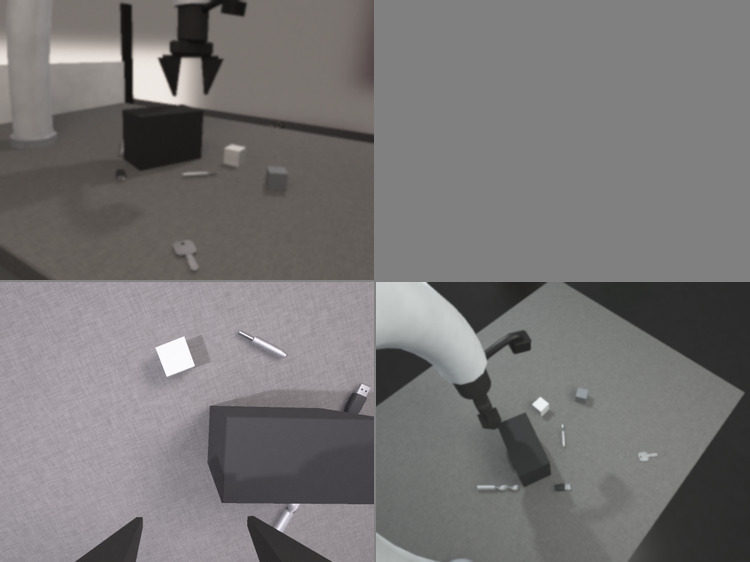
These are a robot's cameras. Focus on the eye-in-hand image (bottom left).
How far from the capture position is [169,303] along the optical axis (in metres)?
0.239

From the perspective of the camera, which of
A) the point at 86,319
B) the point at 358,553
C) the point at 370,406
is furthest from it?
the point at 358,553

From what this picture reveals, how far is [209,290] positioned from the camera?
23.8 cm

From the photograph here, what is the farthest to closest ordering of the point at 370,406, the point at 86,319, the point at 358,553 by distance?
the point at 358,553 → the point at 370,406 → the point at 86,319

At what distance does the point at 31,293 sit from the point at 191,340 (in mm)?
174

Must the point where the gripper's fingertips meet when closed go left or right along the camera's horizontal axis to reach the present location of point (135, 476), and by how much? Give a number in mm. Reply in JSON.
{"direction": "left", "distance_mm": 67}

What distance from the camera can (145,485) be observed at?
0.888 feet

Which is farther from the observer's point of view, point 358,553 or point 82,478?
point 358,553

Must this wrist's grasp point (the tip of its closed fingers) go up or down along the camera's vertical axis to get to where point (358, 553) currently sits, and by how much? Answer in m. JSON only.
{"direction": "down", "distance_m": 0.102}

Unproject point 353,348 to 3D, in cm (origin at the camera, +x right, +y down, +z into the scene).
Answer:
(18.9, -8.3, 25.2)

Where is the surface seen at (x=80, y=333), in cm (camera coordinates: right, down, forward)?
(-11.4, -9.6, 24.1)

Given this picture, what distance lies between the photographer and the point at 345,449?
17.1cm

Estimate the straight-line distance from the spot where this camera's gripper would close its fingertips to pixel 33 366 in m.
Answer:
0.234

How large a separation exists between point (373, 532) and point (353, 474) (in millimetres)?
190

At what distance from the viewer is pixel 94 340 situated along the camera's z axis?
0.796 feet

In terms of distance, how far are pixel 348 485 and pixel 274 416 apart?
8.2 centimetres

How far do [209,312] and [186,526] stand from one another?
10.00 inches

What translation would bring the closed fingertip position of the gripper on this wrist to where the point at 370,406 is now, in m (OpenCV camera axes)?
(0.210, -0.089, 0.104)

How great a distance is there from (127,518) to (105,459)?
80 millimetres

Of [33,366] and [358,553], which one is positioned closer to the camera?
[33,366]

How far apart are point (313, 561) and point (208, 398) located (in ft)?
0.593

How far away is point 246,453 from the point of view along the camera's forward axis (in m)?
0.169

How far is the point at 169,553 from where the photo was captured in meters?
0.286

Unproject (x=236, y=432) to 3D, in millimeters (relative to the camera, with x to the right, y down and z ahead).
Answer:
(37, 8, 166)

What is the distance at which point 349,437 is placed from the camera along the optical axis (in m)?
0.170

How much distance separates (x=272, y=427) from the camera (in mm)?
167
